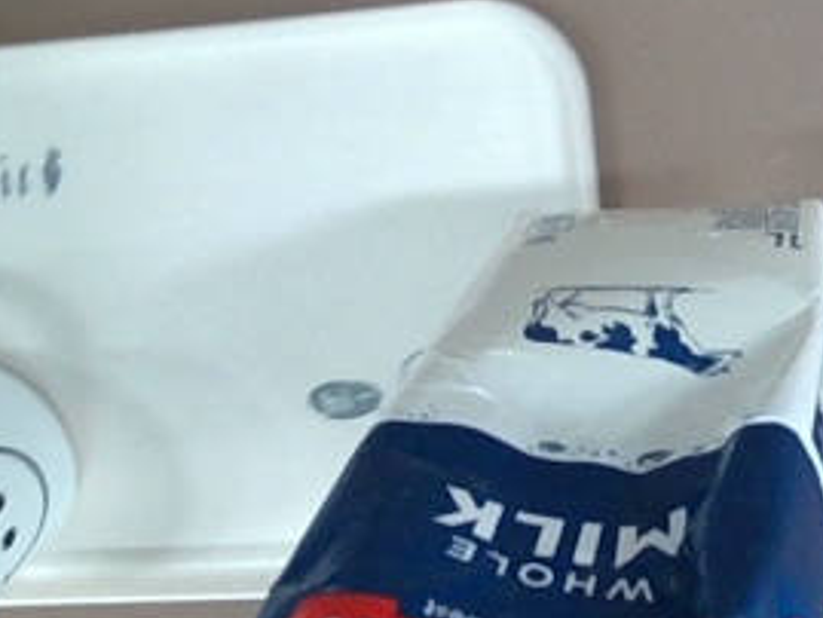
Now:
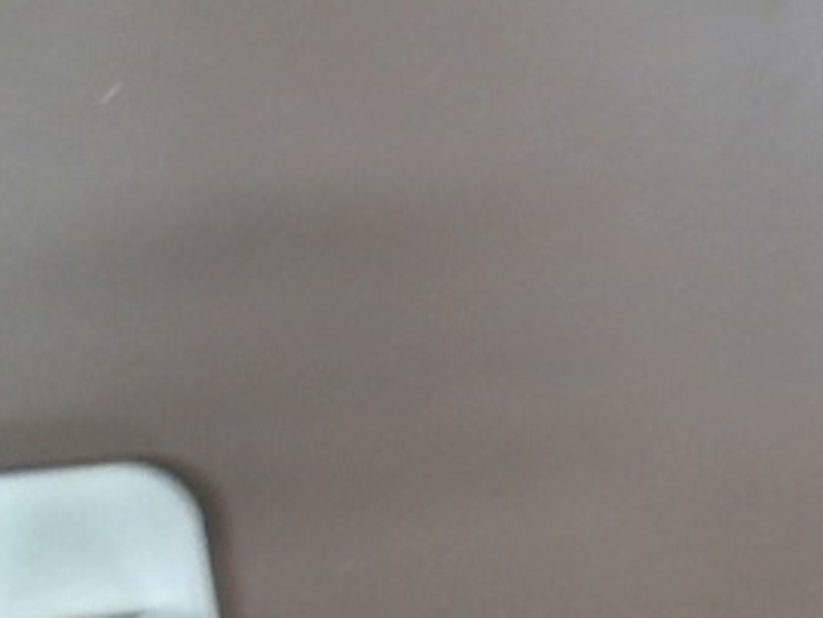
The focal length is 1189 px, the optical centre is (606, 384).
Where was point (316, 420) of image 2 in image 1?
out of view
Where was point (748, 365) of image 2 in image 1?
out of view
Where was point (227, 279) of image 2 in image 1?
out of view
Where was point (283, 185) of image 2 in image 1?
out of view
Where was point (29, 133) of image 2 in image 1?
out of view
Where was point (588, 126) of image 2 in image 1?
out of view
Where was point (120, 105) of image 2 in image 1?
out of view
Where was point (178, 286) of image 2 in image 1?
out of view
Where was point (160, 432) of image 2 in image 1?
out of view
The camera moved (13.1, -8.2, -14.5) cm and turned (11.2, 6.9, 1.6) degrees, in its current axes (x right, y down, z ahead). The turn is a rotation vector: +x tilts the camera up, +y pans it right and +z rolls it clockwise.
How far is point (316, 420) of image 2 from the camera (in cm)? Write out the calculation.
Match in image 1: out of view, so can't triangulate
Estimated depth ≈ 53.7 cm
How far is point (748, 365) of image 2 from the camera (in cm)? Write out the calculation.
Match in image 1: out of view, so can't triangulate
Estimated depth ≈ 53.7 cm
